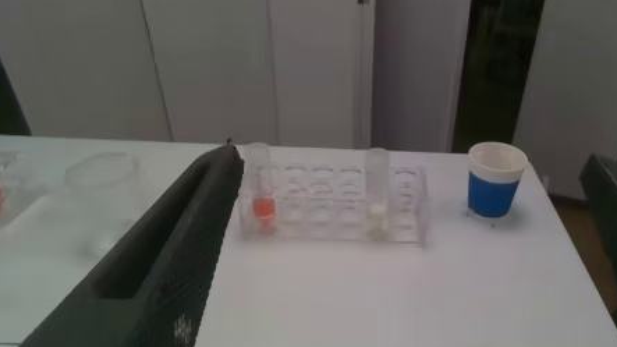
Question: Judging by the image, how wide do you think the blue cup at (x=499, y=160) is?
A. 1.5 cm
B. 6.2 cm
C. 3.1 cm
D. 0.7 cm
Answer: B.

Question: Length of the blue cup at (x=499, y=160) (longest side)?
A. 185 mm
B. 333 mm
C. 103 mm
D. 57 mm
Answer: C.

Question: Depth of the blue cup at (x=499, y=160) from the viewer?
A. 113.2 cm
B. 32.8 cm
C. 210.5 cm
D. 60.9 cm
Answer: D.

